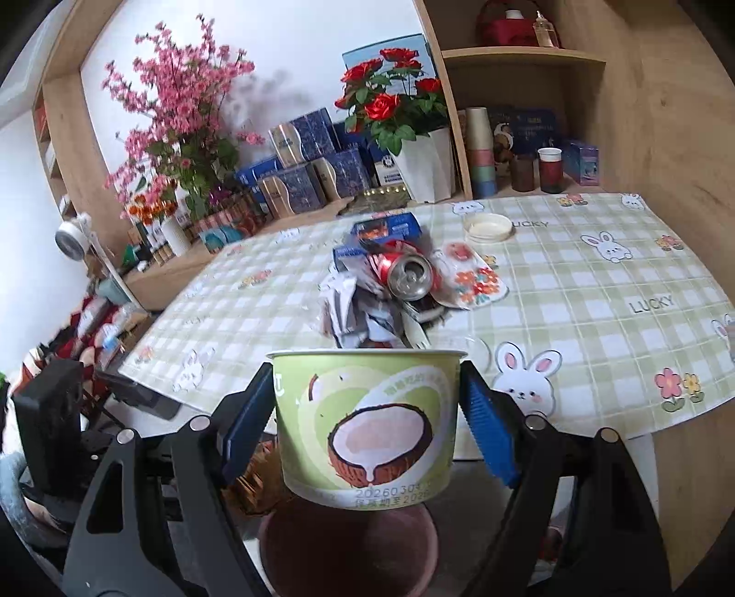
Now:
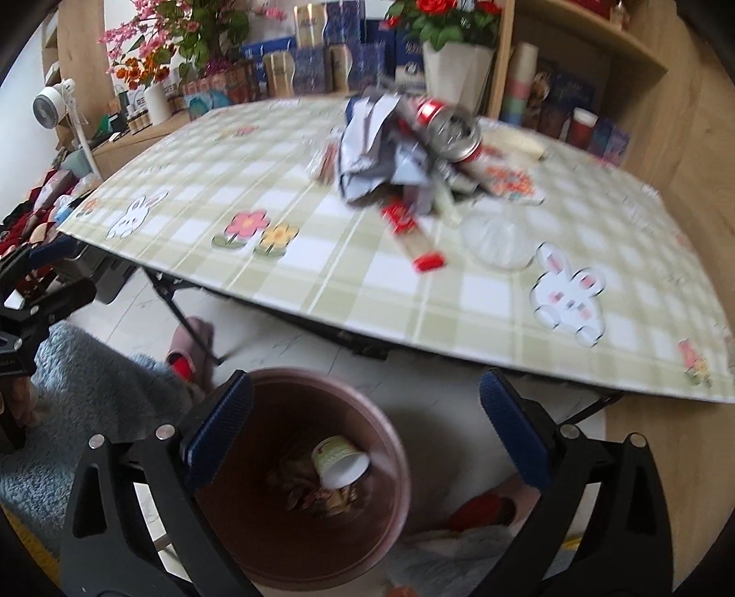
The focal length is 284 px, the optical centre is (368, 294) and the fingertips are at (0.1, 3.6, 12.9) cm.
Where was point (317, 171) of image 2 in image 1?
[321, 329]
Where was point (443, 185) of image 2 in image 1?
[413, 320]
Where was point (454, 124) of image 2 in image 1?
[408, 271]
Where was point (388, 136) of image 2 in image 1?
[358, 307]
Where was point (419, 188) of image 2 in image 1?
[390, 342]
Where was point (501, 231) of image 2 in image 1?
[465, 345]
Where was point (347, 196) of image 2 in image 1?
[344, 348]
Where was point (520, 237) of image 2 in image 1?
[479, 347]
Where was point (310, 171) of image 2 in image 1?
[316, 329]
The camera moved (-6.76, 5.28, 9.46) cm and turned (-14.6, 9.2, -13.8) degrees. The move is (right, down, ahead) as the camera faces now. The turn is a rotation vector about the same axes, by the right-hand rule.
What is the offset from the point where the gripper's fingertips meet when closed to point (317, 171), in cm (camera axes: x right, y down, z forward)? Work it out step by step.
Match in image 1: (321, 329)
Lens distortion: too large to triangulate
Depth ≈ 26.2 cm
Right of the camera ≈ -5.1 cm
Down from the camera ≈ -12.2 cm
From the fingertips = (right, down, depth) − fingertips = (-5.1, -12.2, 26.2) − (0.1, 3.6, 12.9) = (-5.2, -15.8, 13.3) cm
Would the fingertips close on that exact spot? no
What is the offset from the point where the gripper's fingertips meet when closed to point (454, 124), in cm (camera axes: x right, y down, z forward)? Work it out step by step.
Match in image 1: (408, 271)
Lens distortion: too large to triangulate
Depth ≈ 21.3 cm
Right of the camera ≈ 7.7 cm
Down from the camera ≈ -15.3 cm
From the fingertips = (right, down, depth) − fingertips = (7.7, -15.3, 21.3) − (0.1, 3.6, 12.9) = (7.6, -18.9, 8.4) cm
Would the fingertips close on that exact spot? no
